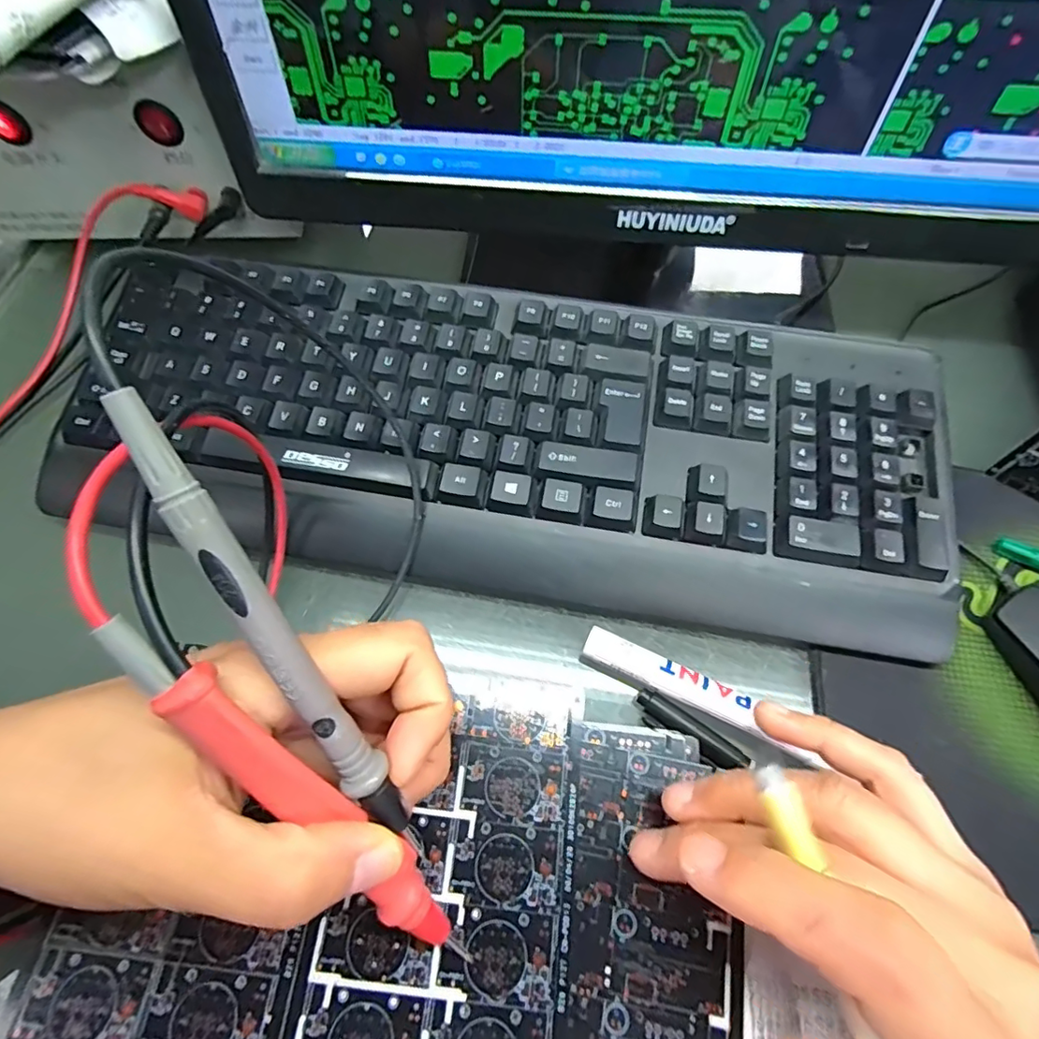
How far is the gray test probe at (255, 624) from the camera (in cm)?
13.1
